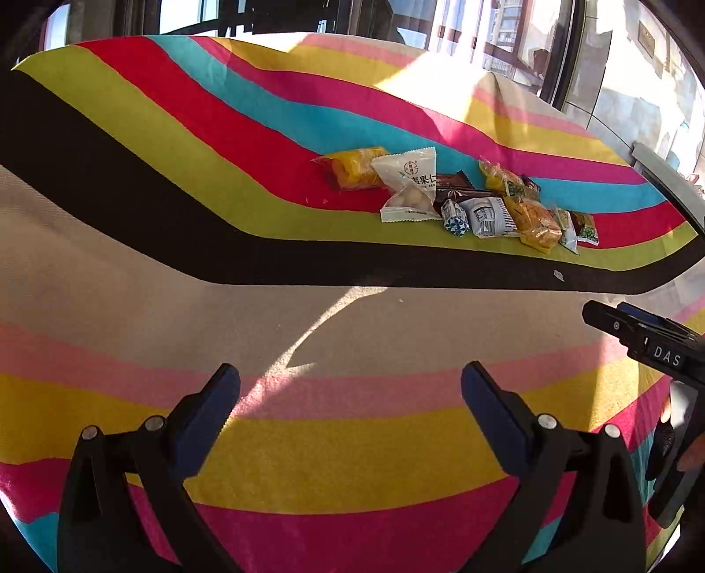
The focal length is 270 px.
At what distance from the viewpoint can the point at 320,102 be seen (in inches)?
9.48

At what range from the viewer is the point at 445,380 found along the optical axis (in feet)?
0.44

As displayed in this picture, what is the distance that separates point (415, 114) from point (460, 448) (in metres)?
0.33

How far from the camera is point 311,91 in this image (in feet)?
0.77

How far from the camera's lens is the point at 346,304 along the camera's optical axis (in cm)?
16.3

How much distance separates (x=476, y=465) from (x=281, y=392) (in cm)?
10.5

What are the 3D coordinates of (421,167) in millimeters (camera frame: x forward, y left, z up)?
(222, -63, 110)

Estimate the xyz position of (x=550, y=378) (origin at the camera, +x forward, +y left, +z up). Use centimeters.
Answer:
(13.9, -13.3, -5.9)

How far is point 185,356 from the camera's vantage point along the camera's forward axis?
124mm

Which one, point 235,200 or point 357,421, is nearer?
point 357,421

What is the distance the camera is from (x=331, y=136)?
0.818ft

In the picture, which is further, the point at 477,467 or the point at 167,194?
the point at 167,194

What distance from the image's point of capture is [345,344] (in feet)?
0.47

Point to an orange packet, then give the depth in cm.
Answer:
(355, 168), 21.5 cm

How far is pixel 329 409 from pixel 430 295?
0.325 ft

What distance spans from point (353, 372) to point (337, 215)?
138mm

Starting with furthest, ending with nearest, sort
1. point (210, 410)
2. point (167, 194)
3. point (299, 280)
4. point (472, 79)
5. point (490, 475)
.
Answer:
point (472, 79) > point (299, 280) > point (167, 194) > point (490, 475) > point (210, 410)

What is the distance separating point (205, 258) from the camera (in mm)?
155
